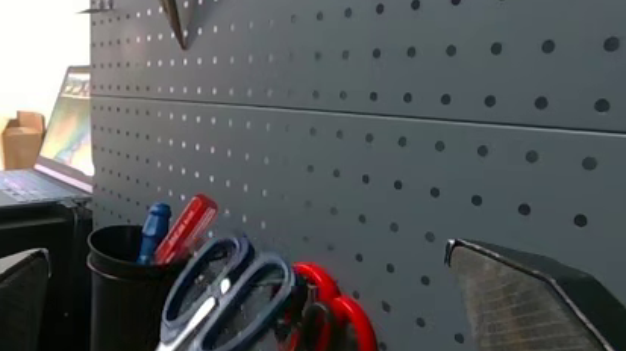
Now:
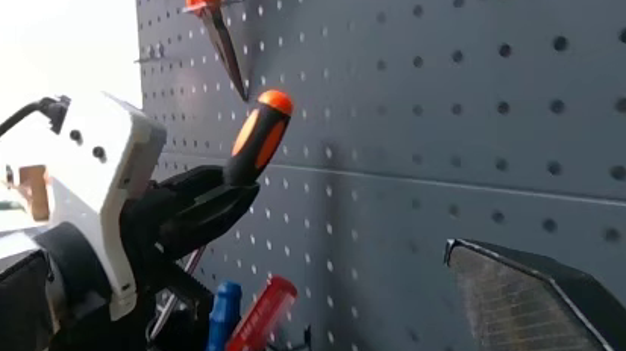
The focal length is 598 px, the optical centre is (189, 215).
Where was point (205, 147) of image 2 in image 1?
[145, 91]
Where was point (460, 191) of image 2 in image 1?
[345, 119]
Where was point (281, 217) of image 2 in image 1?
[208, 149]
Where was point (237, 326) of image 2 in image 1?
[165, 236]
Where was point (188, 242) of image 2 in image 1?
moved
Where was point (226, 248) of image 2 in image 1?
[160, 179]
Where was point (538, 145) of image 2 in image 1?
[399, 81]
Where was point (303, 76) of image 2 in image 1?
[233, 27]
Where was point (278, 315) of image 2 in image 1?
[201, 226]
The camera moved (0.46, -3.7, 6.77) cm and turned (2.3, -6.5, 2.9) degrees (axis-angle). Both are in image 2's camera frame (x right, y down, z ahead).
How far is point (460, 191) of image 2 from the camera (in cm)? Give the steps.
In image 1: (345, 119)
Lens distortion: small
With the camera's turn undone = (345, 119) rotated by (-2.3, 6.5, -2.9) degrees = (414, 131)
Parallax in y = 131 − 191 = -60 px
Pixels from centre = 131 − 215 = -84 px
Depth = (focal length × move down − pixels from centre × move ahead) / parallax = (598 × (-3.7) − (-84) × 6.77) / (-60) = (-2212.6 − (-568.68)) / (-60) = -1643.92 / (-60) = 27.4 cm
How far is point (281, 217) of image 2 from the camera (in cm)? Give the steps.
In image 1: (208, 149)
Lens distortion: small
With the camera's turn undone = (208, 149) rotated by (-2.3, 6.5, -2.9) degrees = (273, 170)
Parallax in y = 170 − 217 = -47 px
Pixels from centre = 170 − 215 = -45 px
Depth = (focal length × move down − pixels from centre × move ahead) / parallax = (598 × (-3.7) − (-45) × 6.77) / (-47) = (-2212.6 − (-304.65)) / (-47) = -1907.95 / (-47) = 40.6 cm
